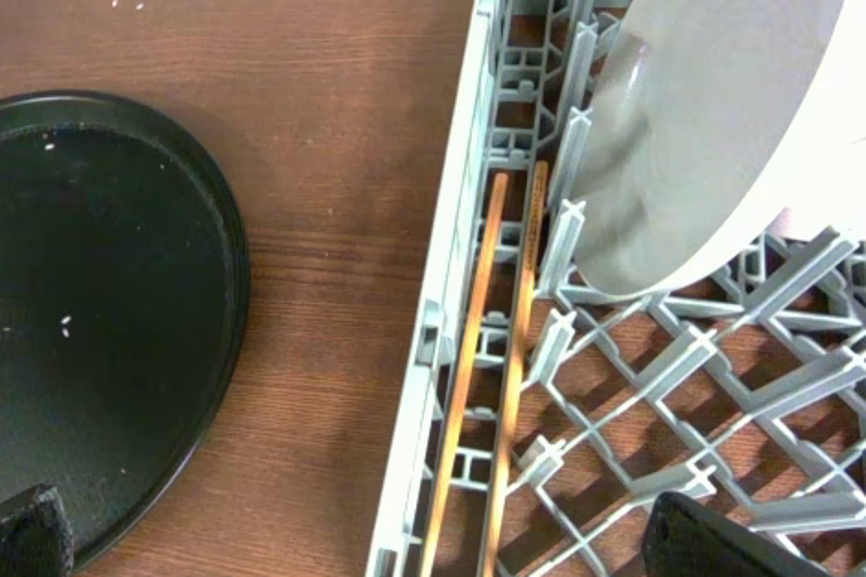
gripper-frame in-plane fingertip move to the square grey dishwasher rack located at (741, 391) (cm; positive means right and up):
20, -9
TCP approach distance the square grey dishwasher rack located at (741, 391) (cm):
18
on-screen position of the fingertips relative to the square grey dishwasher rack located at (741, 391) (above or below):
below
